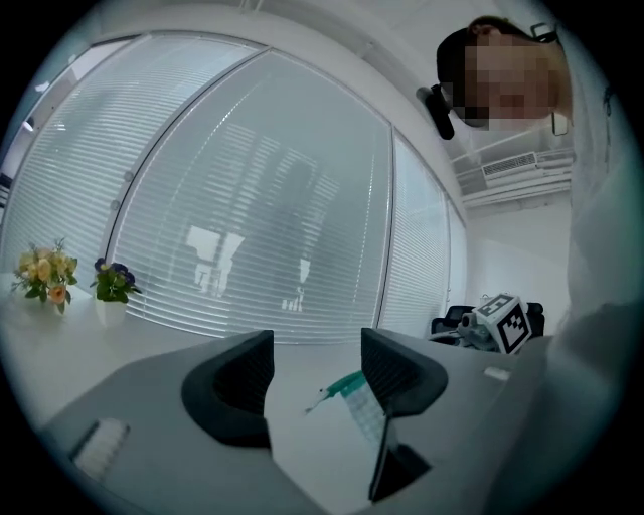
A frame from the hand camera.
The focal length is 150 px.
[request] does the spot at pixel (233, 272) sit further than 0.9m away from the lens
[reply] No.
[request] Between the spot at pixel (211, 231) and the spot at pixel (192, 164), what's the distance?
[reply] Roughly 0.247m.
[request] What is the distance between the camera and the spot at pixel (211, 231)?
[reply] Roughly 0.398m.
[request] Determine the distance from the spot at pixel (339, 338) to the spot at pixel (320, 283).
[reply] Roughly 0.262m.
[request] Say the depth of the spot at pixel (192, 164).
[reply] Roughly 0.362m.
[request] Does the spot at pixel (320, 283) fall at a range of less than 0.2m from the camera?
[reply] No.
